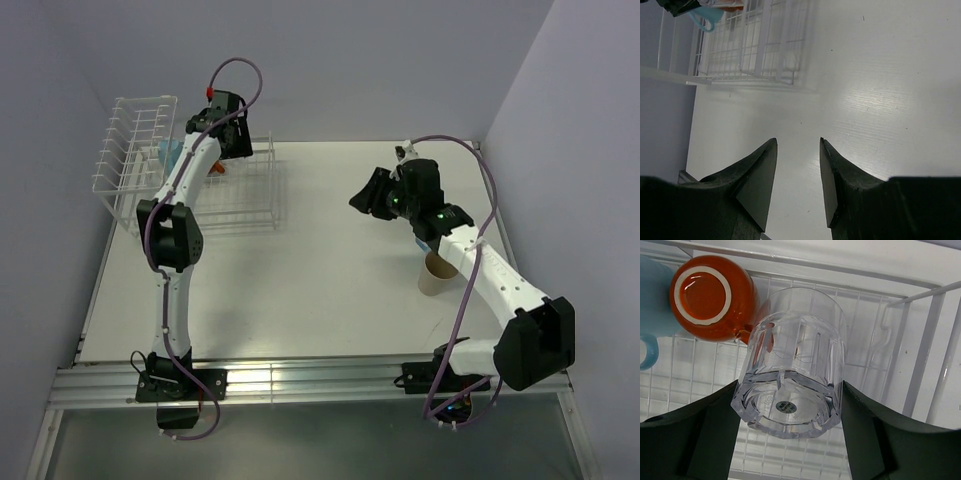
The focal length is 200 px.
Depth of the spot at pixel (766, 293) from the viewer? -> It's roughly 26.8 cm from the lens.
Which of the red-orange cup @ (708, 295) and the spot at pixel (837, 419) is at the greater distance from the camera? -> the red-orange cup @ (708, 295)
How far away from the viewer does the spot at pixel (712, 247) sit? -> About 15.9 cm.
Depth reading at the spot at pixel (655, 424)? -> It's about 6.6 cm away.
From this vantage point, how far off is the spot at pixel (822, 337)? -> 12.8 cm from the camera.
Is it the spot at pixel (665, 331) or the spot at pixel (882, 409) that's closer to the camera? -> The spot at pixel (882, 409) sits closer.
